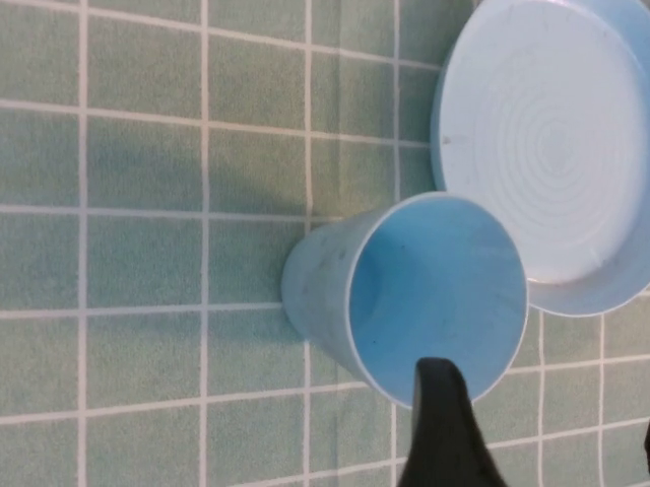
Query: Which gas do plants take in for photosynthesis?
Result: Carbon dioxide
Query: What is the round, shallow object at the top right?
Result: A pale blue plate
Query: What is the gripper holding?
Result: Nothing that can be seen
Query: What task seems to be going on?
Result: The gripper seems to be reaching for a light blue cup, perhaps to pick it up.
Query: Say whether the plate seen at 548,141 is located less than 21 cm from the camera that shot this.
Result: No
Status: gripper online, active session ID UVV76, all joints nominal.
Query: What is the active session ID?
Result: The active session ID is UVV76.
